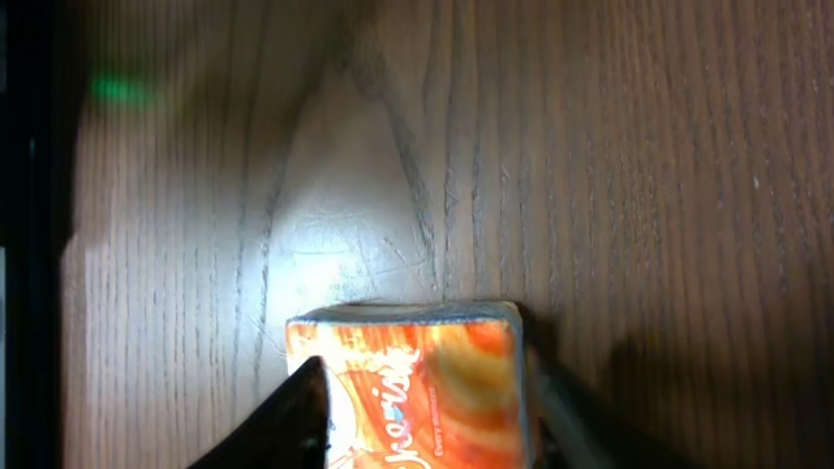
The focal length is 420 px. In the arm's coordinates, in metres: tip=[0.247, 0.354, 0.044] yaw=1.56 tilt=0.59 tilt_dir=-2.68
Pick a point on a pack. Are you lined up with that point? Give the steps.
Pack: at (417, 378)
Where the gripper would land: (440, 364)
Gap right in the image ≈ -0.006 m
Gap up in the image ≈ -0.005 m
Image right, in the arm's axes = (cos(yaw), sin(yaw)) = (cos(1.56), sin(1.56)) = (0.011, 1.000)
Image up, in the arm's axes = (-sin(yaw), cos(yaw)) = (-1.000, 0.011)
Move = gap right × image right + gap up × image up = -0.006 × (0.011, 1.000) + (-0.005) × (-1.000, 0.011) = (0.005, -0.006) m
Goal = tip + move = (0.247, 0.354) + (0.005, -0.006) = (0.252, 0.348) m
Distance to move = √(0.005² + (-0.006)²) = 0.008 m
Lined up (within 0.02 m)? 0.008 < 0.02, so yes
